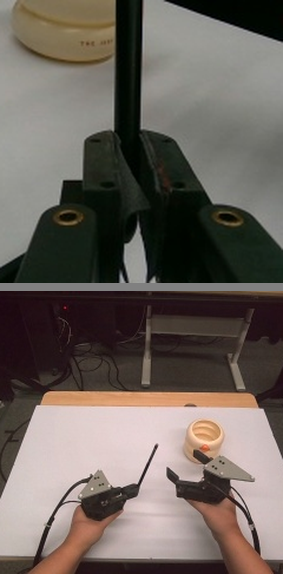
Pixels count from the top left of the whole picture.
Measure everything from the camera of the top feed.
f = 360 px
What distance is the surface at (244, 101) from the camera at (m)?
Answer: About 0.325 meters
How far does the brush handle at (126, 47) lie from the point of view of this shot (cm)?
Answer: About 9.0 centimeters
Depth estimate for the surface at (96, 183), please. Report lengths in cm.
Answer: About 7.7 centimeters
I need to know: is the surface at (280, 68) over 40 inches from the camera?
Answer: No
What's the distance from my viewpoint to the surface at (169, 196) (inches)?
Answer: About 3.0 inches
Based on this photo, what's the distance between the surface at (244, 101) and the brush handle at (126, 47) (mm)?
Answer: About 252 millimeters
